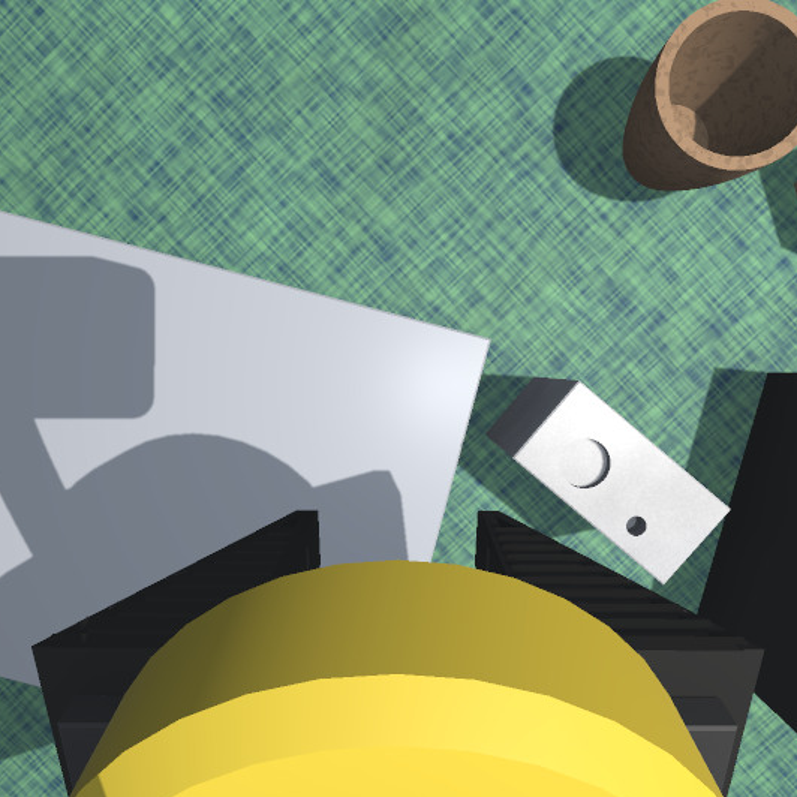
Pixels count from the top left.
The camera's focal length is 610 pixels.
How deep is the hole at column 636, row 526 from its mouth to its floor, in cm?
0.9
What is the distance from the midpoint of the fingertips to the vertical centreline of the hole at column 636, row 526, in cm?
7.3
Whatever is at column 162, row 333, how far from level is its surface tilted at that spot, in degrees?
0
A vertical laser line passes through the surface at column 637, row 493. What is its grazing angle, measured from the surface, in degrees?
90
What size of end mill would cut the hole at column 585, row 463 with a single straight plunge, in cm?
1.6
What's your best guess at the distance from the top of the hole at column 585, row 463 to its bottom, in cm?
0.4
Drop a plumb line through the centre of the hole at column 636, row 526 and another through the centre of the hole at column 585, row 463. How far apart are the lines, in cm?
2.5
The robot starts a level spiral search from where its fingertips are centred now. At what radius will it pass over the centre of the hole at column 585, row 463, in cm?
5.9
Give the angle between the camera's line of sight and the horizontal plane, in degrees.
87
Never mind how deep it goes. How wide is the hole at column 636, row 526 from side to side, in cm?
0.6
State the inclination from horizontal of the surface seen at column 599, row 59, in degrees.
0
